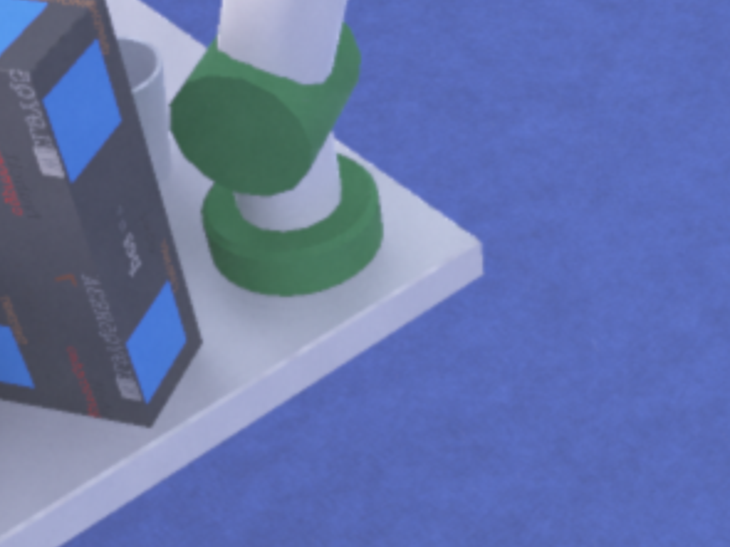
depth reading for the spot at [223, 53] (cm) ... 73.4
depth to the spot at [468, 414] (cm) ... 197.5
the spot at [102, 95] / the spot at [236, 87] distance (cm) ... 8.7
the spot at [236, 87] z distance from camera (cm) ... 72.1
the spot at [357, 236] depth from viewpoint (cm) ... 79.8
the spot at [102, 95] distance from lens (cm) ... 65.3
